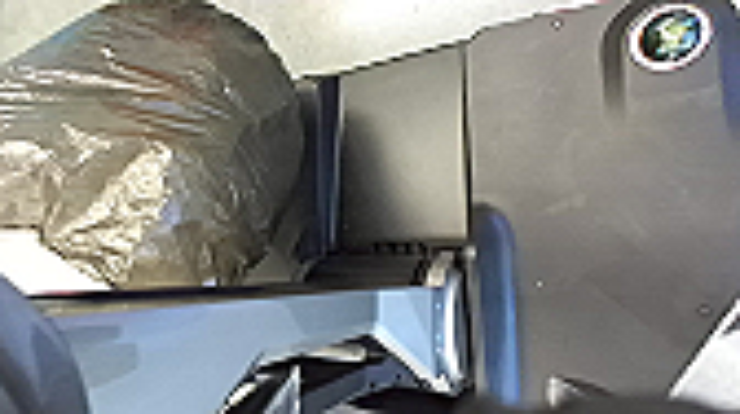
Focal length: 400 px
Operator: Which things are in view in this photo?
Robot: A shiny plastic bag, dark grey panels, a round emblem, and blue-grey parts.
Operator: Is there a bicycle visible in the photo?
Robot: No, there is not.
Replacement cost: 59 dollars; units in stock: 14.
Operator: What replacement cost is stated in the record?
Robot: The stated replacement cost is 59 dollars.
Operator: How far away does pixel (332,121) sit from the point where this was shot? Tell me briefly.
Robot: The depth of pixel (332,121) is 53.2 cm.
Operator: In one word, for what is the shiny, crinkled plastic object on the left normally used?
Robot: Waste
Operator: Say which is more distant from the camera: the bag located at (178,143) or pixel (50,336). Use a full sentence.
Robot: Between pixel (50,336) and the bag located at (178,143), the one that lies farther from the camera is the bag located at (178,143).
